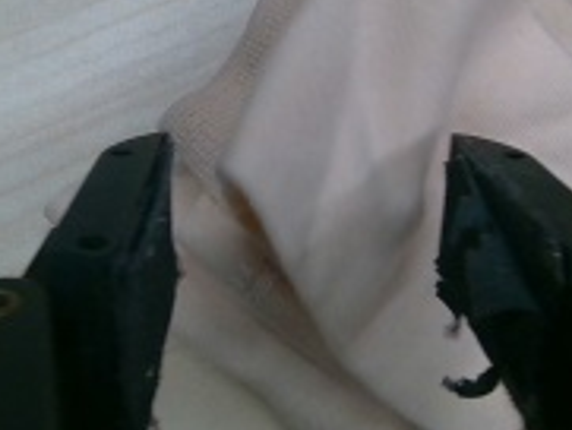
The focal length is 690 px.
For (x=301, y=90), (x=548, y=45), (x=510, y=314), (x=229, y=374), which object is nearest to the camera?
(x=510, y=314)

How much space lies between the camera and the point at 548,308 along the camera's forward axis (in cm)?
7.7

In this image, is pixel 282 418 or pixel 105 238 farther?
pixel 282 418

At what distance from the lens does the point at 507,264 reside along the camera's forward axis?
0.086 metres

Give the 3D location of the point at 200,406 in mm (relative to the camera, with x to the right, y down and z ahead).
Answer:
(-19, 42, 153)

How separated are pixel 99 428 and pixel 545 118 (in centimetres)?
9.8

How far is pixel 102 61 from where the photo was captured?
0.157 meters

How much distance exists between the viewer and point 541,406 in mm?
79

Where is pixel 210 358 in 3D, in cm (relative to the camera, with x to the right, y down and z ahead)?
(-1.7, 3.1, 15.2)

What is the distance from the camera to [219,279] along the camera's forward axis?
138 millimetres

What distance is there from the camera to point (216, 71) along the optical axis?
6.20 inches

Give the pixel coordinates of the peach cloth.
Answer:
(390, 140)

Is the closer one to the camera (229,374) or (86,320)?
(86,320)

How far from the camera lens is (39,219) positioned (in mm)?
154

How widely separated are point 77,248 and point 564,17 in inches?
5.25

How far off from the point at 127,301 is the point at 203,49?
0.097 meters

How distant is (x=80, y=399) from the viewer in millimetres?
76
